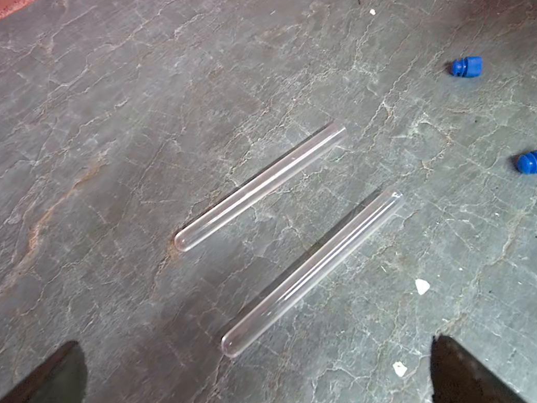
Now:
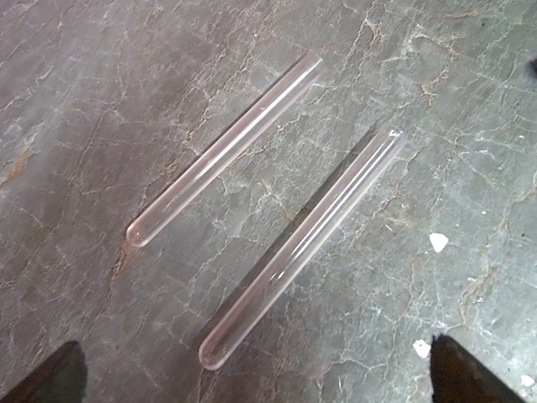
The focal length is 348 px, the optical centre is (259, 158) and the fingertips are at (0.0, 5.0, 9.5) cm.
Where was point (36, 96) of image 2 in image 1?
[113, 119]
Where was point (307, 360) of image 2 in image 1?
[306, 363]
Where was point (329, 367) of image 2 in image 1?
[324, 372]
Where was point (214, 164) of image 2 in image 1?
[250, 196]
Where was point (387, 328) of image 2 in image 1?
[373, 348]
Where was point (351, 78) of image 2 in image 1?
[366, 146]
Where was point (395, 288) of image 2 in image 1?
[383, 317]
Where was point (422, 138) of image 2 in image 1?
[417, 202]
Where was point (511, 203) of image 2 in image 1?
[483, 265]
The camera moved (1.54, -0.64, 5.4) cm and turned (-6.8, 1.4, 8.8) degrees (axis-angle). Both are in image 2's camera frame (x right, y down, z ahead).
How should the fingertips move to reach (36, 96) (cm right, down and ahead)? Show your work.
In image 1: (113, 119)
Lens distortion: small
With the camera's turn undone = (113, 119) rotated by (6.8, -1.4, -8.8) degrees = (93, 100)
Shift in x = 93 − 36 = 57 px
Pixels from centre = 93 − 259 = -166 px
Depth = (focal length × move right − pixels from centre × move ahead) ÷ shift = (348 × 1.54 − (-166) × 5.4) ÷ 57 = (535.92 − (-896.4)) ÷ 57 = 1432.32 ÷ 57 = 25.1 cm
Right of the camera ≈ -16.1 cm
Down from the camera ≈ -4.2 cm
Offset = (right, down, depth) − fingertips = (-16.1, -4.2, 25.1) − (0.0, 5.0, 9.5) = (-16.1, -9.2, 15.6) cm
Would closing now pinch that exact spot? no
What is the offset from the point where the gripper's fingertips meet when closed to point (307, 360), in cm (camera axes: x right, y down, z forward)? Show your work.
In image 1: (306, 363)
Lens distortion: small
With the camera's turn undone = (306, 363) rotated by (6.8, -1.4, -8.8) degrees = (321, 302)
Shift in y = 302 − 360 = -58 px
Pixels from centre = 302 − 158 = 144 px
Depth = (focal length × move down − pixels from centre × move ahead) ÷ shift = (348 × (-0.64) − 144 × 5.4) ÷ (-58) = (-222.72 − 777.6) ÷ (-58) = -1000.32 ÷ (-58) = 17.2 cm
Right of the camera ≈ 2.4 cm
Down from the camera ≈ 9.3 cm
Offset = (right, down, depth) − fingertips = (2.4, 9.3, 17.2) − (0.0, 5.0, 9.5) = (2.4, 4.3, 7.7) cm
Would closing now pinch that exact spot? no
